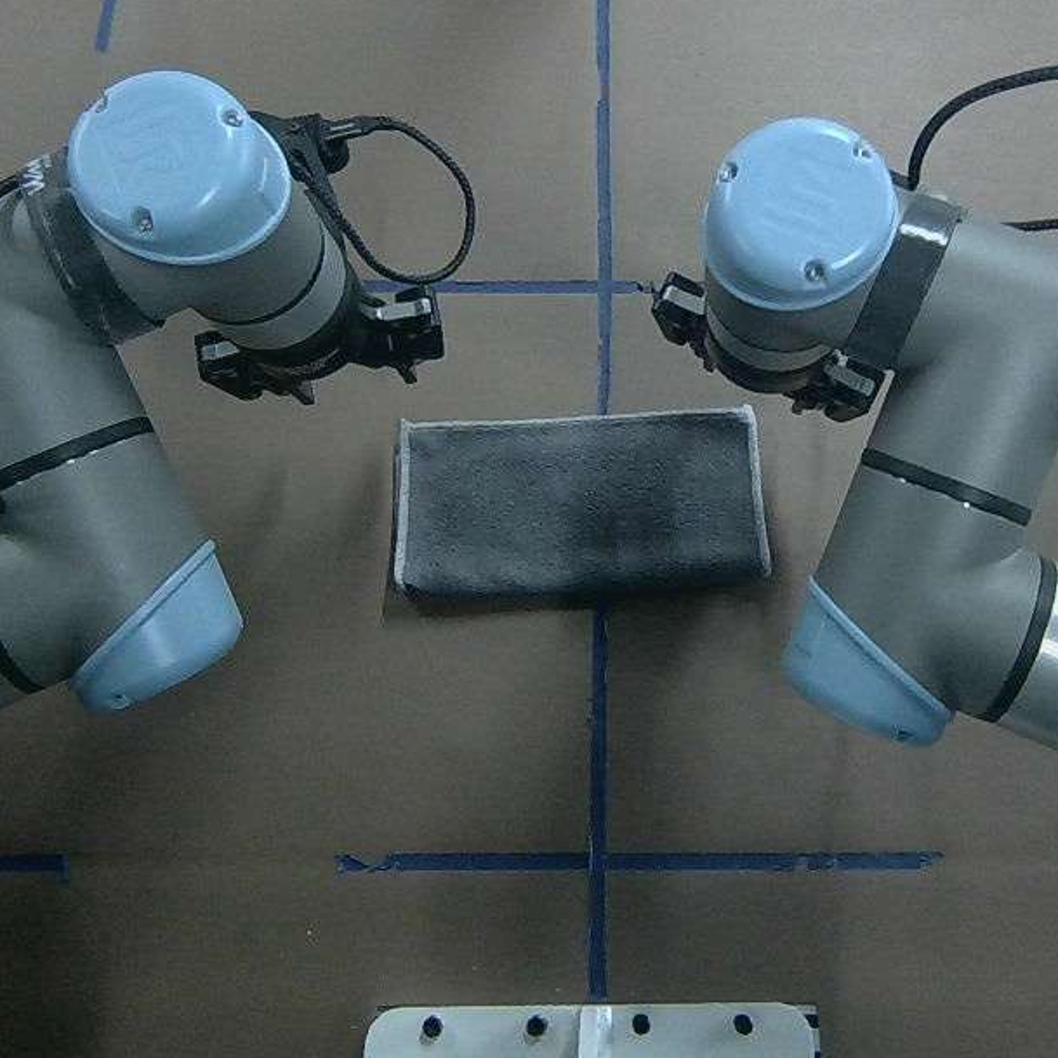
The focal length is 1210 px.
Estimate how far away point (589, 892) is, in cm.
75.1
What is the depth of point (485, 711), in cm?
78.8
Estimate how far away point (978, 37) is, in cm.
98.0
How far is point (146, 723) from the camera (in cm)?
78.5
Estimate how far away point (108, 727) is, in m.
0.78
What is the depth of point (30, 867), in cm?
75.1
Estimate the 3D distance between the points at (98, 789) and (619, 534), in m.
0.37
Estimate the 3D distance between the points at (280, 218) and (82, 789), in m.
0.45
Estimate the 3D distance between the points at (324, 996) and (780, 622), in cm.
36.3
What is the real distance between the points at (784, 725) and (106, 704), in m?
0.43
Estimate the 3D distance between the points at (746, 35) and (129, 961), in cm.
79.1
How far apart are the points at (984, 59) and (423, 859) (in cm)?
73.3
